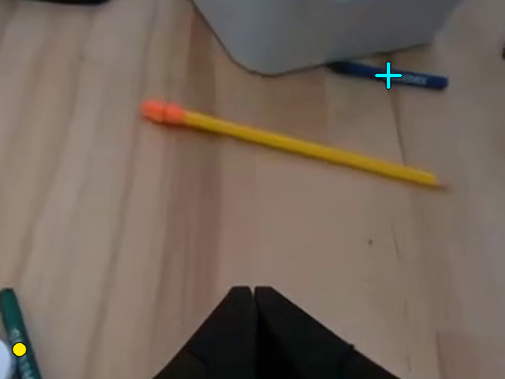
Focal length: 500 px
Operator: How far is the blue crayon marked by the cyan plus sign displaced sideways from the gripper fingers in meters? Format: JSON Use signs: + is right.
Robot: {"right_m": 0.108}
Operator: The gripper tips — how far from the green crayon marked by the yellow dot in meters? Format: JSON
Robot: {"estimate_m": 0.131}
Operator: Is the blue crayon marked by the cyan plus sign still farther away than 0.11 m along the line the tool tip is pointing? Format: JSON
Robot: {"estimate": true}
